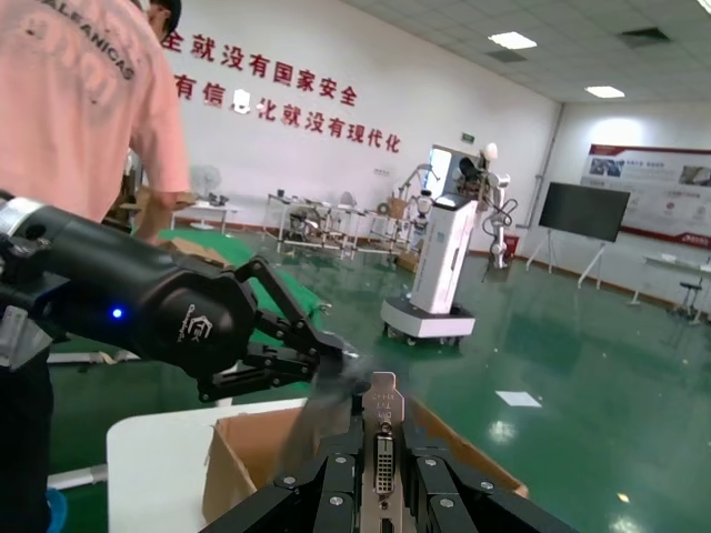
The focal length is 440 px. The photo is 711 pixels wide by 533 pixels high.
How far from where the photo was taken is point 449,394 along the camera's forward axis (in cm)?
268.2

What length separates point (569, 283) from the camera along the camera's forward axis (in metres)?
7.102

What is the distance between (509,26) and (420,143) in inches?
81.97

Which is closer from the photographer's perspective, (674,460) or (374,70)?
(674,460)

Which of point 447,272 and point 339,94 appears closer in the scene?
point 447,272

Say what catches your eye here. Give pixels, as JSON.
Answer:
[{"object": "stiff metal bracket", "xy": [384, 428]}]

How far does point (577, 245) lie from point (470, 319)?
4.374 meters

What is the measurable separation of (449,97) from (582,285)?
3830 millimetres

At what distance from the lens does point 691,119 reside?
6.106m

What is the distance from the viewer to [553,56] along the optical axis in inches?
248.61

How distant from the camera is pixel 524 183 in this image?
8058mm

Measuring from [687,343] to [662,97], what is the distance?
156.52 inches

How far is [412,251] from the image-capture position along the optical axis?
253.53 inches

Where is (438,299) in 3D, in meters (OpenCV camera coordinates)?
(0.624, 0.233, 3.390)

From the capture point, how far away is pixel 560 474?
2.077m

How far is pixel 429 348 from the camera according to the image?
3409 millimetres

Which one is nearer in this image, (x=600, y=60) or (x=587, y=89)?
(x=600, y=60)

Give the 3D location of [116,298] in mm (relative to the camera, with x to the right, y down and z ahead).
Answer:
(-150, 18, 269)
